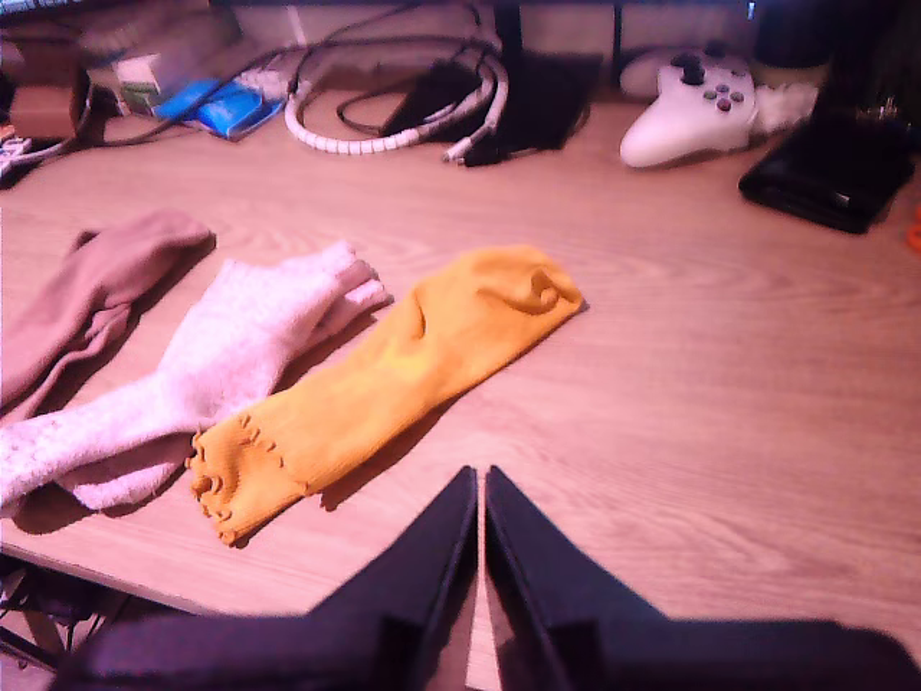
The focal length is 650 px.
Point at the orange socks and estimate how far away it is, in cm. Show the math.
Location: (405, 367)
Endpoints: (198, 504), (552, 262)
Size in the image = sqrt((552 - 198)**2 + (504 - 262)**2) = 429 px
Real size ~ 25.1 cm
Depth = focal length * real size / size in the image = 650 * 25.1 / 429 = 38.0 cm
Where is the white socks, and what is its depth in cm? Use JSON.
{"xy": [218, 362], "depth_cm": 40.2}
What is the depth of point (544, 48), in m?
0.686
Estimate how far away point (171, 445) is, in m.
0.391
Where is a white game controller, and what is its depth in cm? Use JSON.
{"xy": [691, 108], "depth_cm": 50.7}
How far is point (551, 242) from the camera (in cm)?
48.3
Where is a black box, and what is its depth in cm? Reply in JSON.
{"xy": [828, 164], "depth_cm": 46.0}
